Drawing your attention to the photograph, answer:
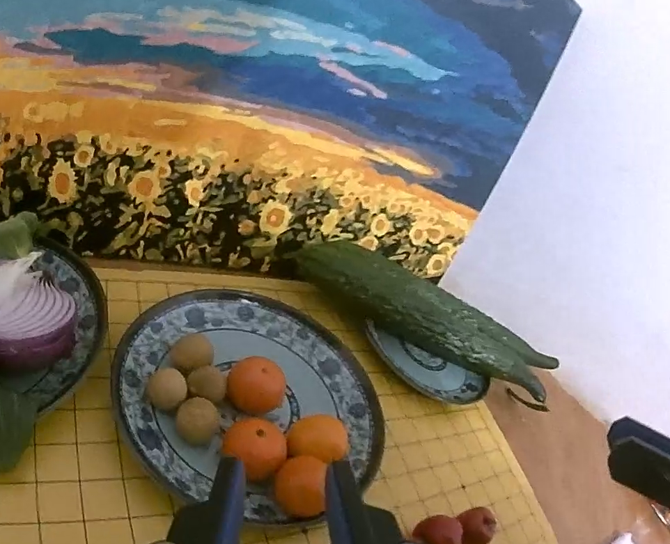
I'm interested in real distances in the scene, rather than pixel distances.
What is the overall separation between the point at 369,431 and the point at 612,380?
41.4 cm

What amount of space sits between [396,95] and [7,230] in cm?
30.3

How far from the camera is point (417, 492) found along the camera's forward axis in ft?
0.860

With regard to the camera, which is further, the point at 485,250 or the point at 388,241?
the point at 485,250

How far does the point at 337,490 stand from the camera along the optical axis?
0.095m

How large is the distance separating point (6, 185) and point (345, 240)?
286 mm

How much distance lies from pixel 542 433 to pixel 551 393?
0.095m

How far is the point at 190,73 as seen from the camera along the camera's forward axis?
0.261 m

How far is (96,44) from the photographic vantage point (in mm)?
220

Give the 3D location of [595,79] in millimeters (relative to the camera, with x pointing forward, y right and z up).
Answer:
(368, 283, 224)

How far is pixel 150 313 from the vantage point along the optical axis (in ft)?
0.835

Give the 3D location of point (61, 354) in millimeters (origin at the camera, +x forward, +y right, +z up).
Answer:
(181, -138, -37)

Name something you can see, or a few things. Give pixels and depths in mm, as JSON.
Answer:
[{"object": "yellow grid mat", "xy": [22, 515], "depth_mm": 137}, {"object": "onion", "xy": [22, 319], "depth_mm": 167}, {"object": "big blue-patterned plate", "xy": [343, 368], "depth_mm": 306}, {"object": "painting", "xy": [245, 96], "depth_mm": 287}]

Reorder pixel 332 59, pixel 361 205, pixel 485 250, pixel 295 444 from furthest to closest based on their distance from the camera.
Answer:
1. pixel 485 250
2. pixel 361 205
3. pixel 332 59
4. pixel 295 444

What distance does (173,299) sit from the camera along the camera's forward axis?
0.894ft

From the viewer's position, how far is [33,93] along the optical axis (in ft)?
0.708

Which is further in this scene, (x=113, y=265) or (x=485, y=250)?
(x=485, y=250)

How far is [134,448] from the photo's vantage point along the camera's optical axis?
17.8 cm
